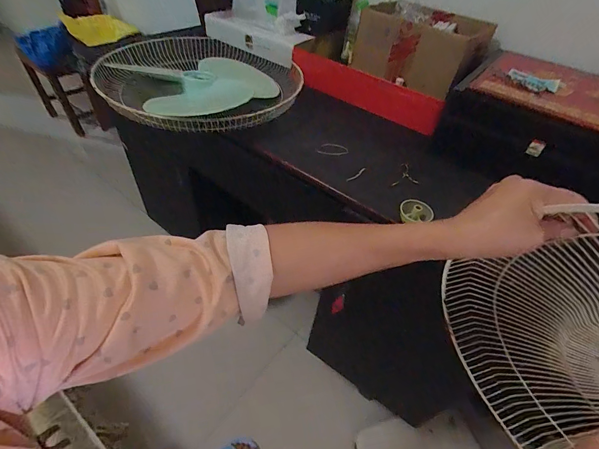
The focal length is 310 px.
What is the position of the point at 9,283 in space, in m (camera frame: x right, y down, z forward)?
(-0.177, 0.036, 0.190)

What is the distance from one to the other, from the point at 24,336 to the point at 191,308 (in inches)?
4.16

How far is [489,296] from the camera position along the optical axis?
0.424 meters

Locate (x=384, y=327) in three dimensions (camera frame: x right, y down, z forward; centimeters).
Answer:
(24.3, 29.5, 89.3)

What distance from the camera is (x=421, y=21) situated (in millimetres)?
753

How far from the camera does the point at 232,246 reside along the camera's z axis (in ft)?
0.927

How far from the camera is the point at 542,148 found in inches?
20.92

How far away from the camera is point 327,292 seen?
2.972 feet

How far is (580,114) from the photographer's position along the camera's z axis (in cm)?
51.5

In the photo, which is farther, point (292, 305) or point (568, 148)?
point (292, 305)

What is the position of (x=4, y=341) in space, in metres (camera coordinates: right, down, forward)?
(-0.170, 0.068, 0.180)

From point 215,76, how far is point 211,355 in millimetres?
941

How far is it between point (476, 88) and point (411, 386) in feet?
2.566

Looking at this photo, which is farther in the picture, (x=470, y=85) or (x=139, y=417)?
(x=139, y=417)

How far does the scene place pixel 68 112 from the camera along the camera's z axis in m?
1.943

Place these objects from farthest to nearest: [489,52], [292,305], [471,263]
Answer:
[292,305], [489,52], [471,263]

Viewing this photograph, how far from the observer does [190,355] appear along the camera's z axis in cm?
113.0

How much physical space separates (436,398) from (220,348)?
739 mm

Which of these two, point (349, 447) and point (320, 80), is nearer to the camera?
point (320, 80)

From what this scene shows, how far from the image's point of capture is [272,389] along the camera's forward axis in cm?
106.2

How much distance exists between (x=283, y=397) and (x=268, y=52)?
1.082 meters

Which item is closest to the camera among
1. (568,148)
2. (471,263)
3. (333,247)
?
(333,247)

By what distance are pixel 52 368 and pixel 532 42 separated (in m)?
1.228
